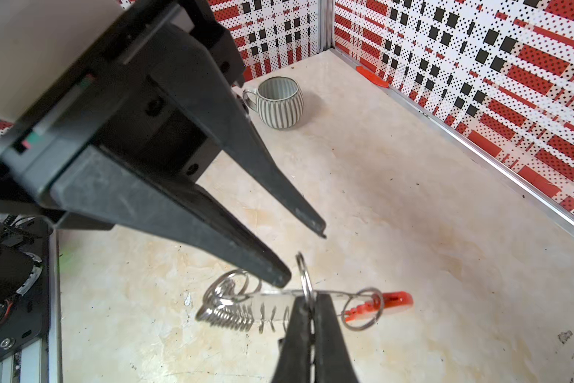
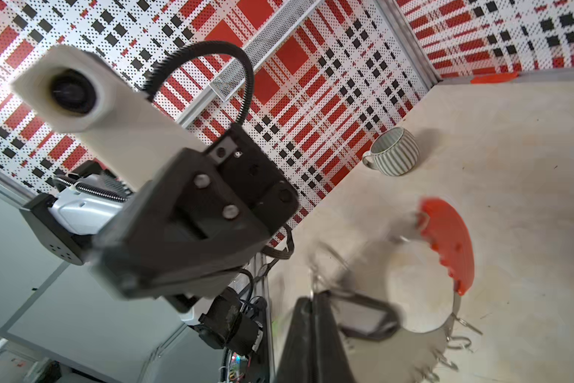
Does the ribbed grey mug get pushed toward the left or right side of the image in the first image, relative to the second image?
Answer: left
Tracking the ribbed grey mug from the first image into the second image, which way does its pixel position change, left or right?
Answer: right
